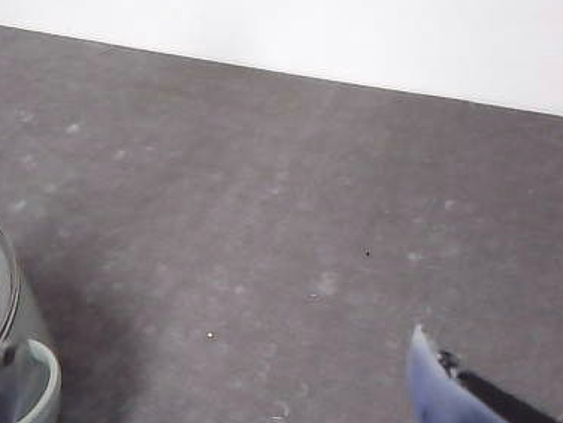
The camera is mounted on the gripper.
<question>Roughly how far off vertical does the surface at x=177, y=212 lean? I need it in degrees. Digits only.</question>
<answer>90</answer>
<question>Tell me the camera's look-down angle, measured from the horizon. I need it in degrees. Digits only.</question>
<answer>41</answer>
